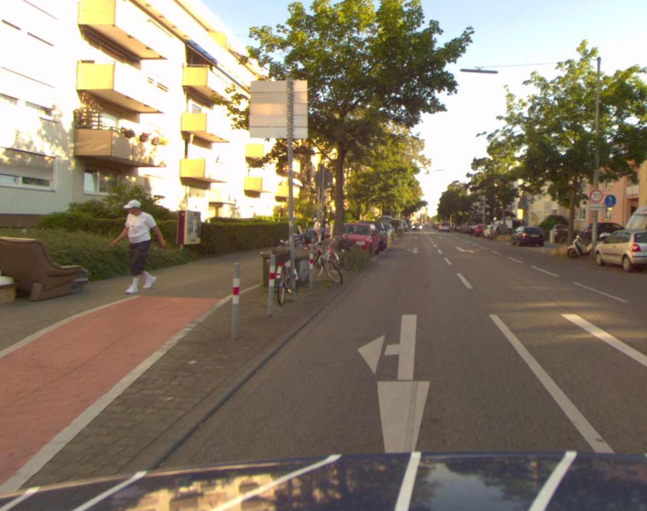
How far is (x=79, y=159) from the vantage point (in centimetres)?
2138

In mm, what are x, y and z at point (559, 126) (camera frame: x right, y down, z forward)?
(10988, -5922, 19065)

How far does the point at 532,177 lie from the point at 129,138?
20059mm

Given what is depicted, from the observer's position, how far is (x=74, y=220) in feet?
54.7

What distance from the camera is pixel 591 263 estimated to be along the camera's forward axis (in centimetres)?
1771

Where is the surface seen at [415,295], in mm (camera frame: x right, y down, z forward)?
(2137, 881, 10018)

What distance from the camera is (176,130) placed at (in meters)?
28.4

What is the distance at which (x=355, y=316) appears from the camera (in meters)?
8.14

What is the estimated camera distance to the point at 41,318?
785cm

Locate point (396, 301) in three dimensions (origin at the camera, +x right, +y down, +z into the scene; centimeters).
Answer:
(158, 94, 928)

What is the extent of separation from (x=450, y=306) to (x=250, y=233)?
11.9 meters

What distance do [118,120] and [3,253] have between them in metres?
17.4

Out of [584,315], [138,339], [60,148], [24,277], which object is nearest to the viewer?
[138,339]

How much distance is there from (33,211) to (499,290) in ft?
56.7

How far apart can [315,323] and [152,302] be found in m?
3.32

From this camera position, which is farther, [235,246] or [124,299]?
[235,246]

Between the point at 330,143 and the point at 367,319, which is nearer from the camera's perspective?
the point at 367,319

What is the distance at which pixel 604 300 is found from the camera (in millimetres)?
8953

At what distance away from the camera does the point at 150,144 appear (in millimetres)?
23180

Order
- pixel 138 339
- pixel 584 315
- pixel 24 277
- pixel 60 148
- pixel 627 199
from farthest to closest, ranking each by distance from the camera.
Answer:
1. pixel 627 199
2. pixel 60 148
3. pixel 24 277
4. pixel 584 315
5. pixel 138 339

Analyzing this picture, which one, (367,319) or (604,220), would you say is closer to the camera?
(367,319)

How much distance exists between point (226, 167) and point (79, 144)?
37.0 feet

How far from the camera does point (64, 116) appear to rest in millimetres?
20394
